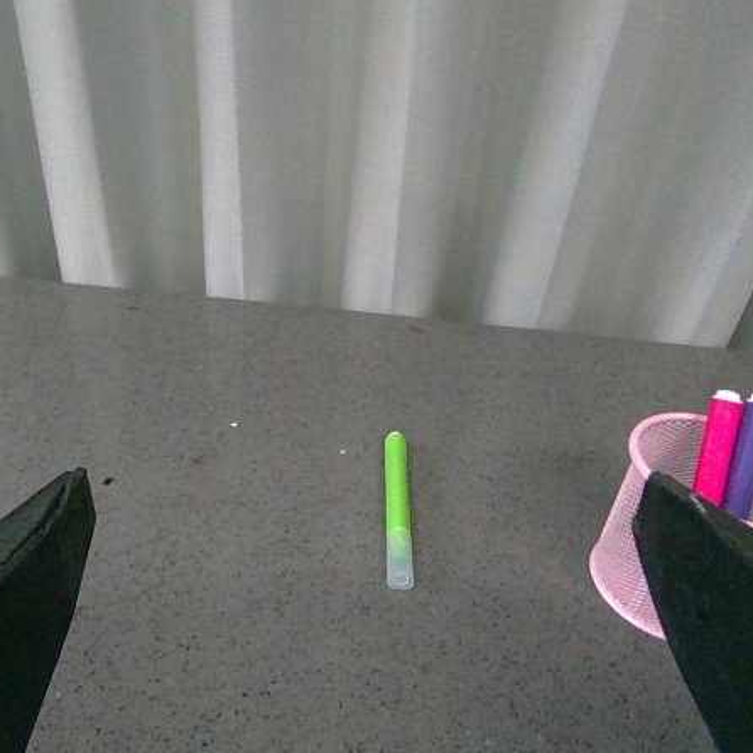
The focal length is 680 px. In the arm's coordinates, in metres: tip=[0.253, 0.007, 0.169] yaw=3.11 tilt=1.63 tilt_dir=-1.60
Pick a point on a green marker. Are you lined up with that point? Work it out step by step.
Green marker: at (395, 478)
Going straight down, the gripper lands: below the picture
Gap right in the picture: about 0.066 m
Gap up in the picture: about 0.296 m
Picture right, in the arm's axes = (cos(yaw), sin(yaw)) = (cos(3.11), sin(3.11)) = (-1.000, 0.032)
Picture up, in the arm's axes = (-sin(yaw), cos(yaw)) = (-0.032, -1.000)
Move = gap right * picture right + gap up * picture up = 0.066 * (-1.000, 0.032) + 0.296 * (-0.032, -1.000) = (-0.075, -0.294) m
New position = tip + move = (0.253, 0.007) + (-0.075, -0.294) = (0.178, -0.287) m
Distance to move = sqrt((-0.075)^2 + (-0.294)^2) = 0.303 m
Lined up (within 0.02 m)? 0.303 >= 0.02, so no
